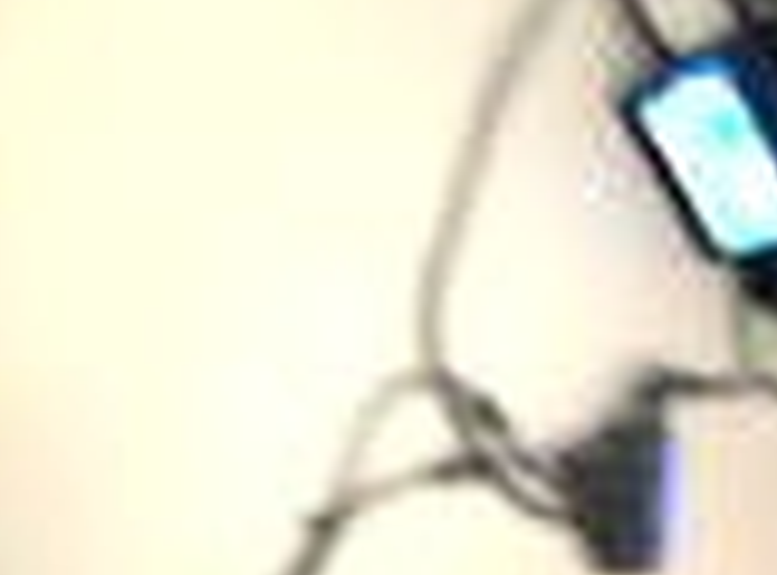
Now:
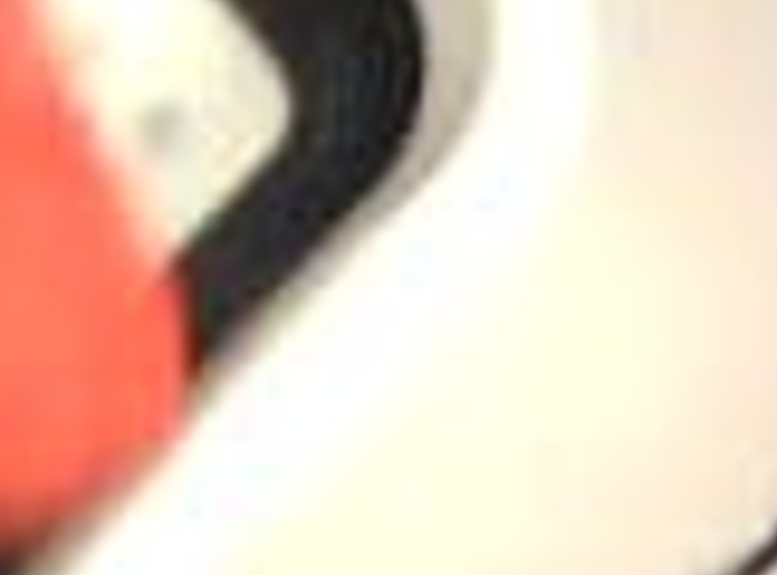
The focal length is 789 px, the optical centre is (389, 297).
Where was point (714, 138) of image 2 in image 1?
[33, 56]
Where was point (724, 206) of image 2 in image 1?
[56, 115]
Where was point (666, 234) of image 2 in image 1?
out of view
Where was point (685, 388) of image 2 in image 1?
[36, 300]
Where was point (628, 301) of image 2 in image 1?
out of view
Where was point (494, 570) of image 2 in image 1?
out of view
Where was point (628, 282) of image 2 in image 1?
out of view
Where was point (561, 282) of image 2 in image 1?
out of view
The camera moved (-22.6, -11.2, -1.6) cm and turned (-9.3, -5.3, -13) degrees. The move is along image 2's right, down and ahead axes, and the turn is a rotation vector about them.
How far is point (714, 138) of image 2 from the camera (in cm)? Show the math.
Same point in image 1: (33, 56)
Lens distortion: too large to triangulate
Depth by eye ≈ 30.6 cm
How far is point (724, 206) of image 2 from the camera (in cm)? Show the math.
Same point in image 1: (56, 115)
Lens distortion: too large to triangulate
Depth by eye ≈ 31.2 cm
